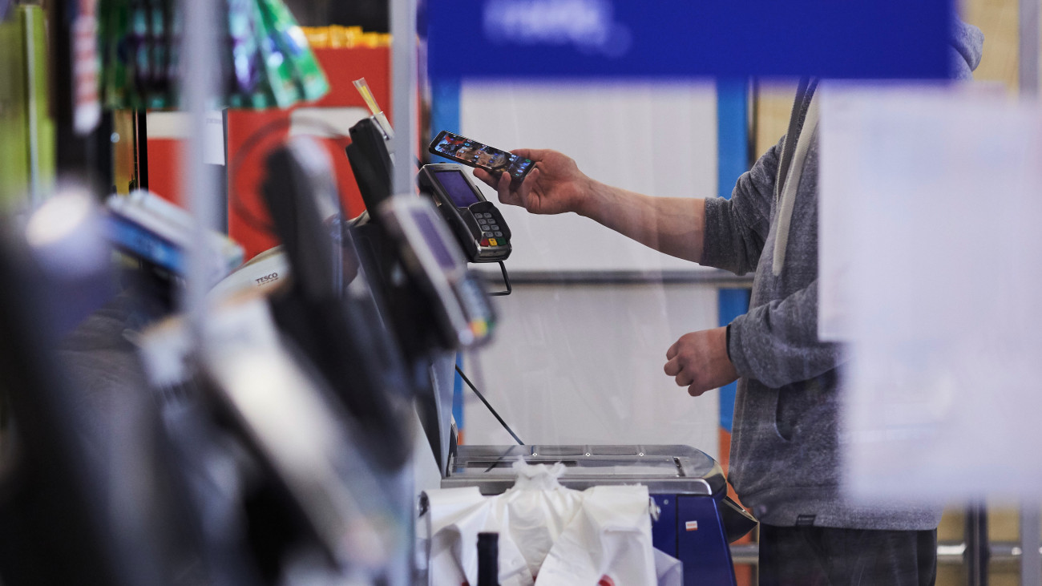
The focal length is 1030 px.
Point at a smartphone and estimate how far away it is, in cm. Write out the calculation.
Location: (480, 155)
Edge pixels: (431, 142), (531, 170)
Apparent size = √((531 − 431)² + (170 − 142)²) = 104 px
Physical size ≈ 15.9 cm
Distance from the camera = focal length × physical size / apparent size = 1030 × 15.9 / 104 = 157.5 cm
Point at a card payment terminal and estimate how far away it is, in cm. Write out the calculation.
Location: (467, 212)
Edge pixels: (430, 165), (503, 260)
Apparent size = √((503 − 430)² + (260 − 165)²) = 120 px
Physical size ≈ 18.0 cm
Distance from the camera = focal length × physical size / apparent size = 1030 × 18.0 / 120 = 154.5 cm
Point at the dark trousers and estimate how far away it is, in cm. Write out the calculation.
Location: (845, 557)
Edge pixels: (760, 555), (934, 559)
Apparent size = √((934 − 760)² + (559 − 555)²) = 174 px
Physical size ≈ 25.4 cm
Distance from the camera = focal length × physical size / apparent size = 1030 × 25.4 / 174 = 150.4 cm
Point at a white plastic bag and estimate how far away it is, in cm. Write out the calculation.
Location: (547, 534)
Edge pixels: (428, 526), (678, 561)
Apparent size = √((678 − 428)² + (561 − 526)²) = 252 px
Physical size ≈ 33.0 cm
Distance from the camera = focal length × physical size / apparent size = 1030 × 33.0 / 252 = 134.9 cm
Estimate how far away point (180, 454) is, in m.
1.127
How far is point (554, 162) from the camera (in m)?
1.610
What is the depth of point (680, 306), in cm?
163.0
